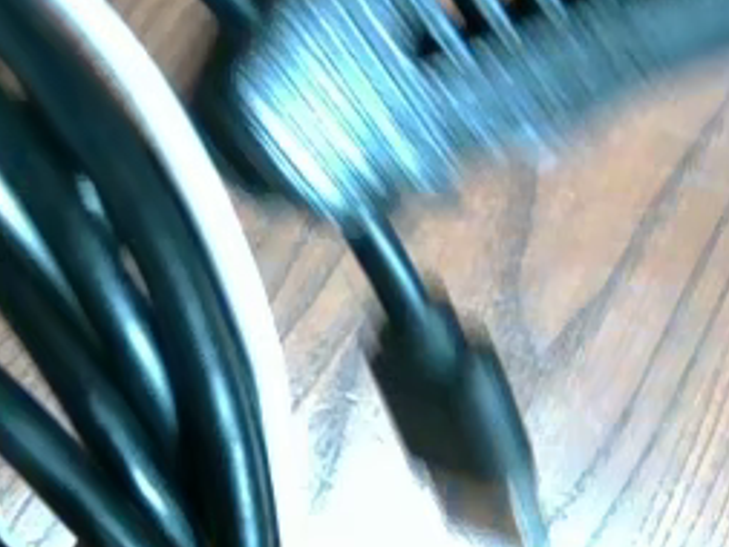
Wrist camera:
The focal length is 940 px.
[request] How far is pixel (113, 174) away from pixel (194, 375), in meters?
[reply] 0.018
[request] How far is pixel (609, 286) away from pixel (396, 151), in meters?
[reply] 0.197
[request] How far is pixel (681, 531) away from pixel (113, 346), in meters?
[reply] 0.229
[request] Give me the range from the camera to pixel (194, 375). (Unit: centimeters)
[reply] 7.8
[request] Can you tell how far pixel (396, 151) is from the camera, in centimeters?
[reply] 8.1
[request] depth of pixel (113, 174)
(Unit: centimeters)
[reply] 7.7
